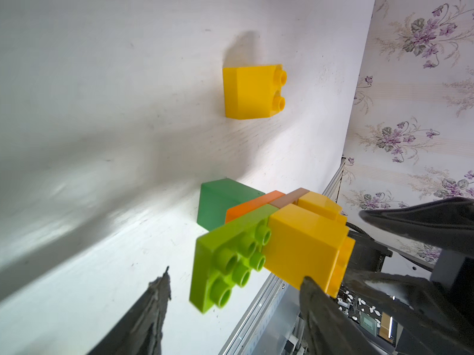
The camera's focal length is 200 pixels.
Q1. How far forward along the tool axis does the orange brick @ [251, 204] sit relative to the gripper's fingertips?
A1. 4.6 cm

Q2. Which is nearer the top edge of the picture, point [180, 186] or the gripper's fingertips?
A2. point [180, 186]

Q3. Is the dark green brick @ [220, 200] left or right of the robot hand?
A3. left

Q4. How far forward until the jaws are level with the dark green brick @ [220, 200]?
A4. 5.7 cm

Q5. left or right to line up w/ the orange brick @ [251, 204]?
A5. right

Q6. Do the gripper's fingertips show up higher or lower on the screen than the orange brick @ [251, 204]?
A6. lower

